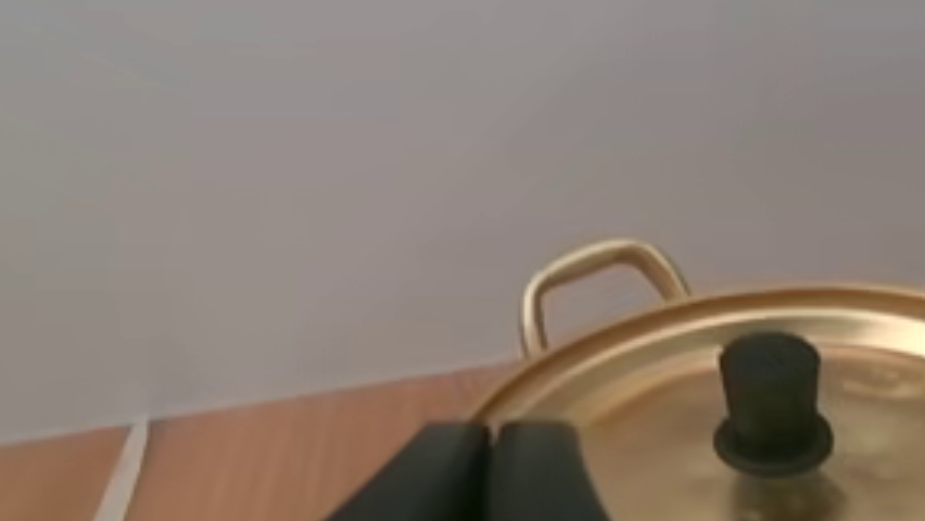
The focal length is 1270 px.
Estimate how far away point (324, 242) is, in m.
0.482
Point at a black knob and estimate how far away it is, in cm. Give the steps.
Position in the image: (773, 434)
Edges: (773, 333), (773, 477)
Size in pixels = 477 − 333 = 144 px
True size ≈ 3.3 cm
Distance from the camera = focal length × true size / size in pixels = 1270 × 3.3 / 144 = 29.1 cm
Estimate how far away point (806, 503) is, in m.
0.279
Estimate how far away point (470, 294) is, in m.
0.498
